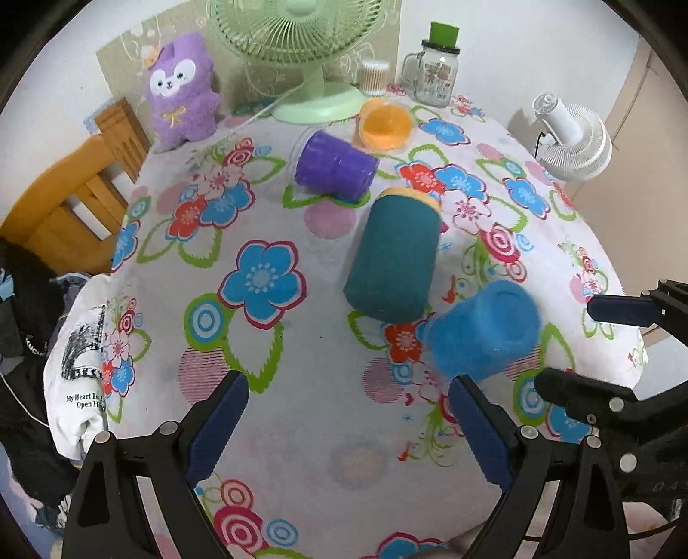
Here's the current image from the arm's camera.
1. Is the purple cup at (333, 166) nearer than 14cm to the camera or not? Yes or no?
No
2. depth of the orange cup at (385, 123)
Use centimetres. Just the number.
29.7
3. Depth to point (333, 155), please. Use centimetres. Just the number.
23.4
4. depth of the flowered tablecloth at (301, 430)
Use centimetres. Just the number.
18.9
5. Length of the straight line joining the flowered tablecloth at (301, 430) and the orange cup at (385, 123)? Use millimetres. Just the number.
370
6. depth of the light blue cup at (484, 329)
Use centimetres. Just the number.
14.0
